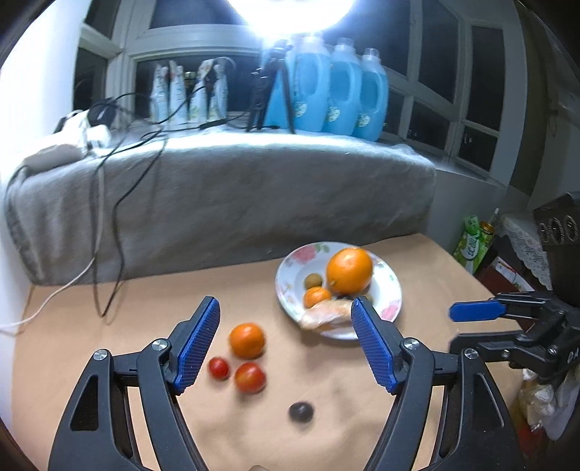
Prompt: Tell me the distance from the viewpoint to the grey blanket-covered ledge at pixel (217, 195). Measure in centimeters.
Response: 27.5cm

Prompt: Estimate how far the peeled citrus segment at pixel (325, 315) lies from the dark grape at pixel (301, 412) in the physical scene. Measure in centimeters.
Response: 10.7cm

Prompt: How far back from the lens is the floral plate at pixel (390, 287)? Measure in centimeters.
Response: 30.2cm

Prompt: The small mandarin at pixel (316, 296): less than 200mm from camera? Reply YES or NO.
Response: NO

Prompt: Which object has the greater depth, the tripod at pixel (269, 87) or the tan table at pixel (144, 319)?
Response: the tripod

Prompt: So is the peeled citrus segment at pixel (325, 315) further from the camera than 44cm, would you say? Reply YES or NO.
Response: NO

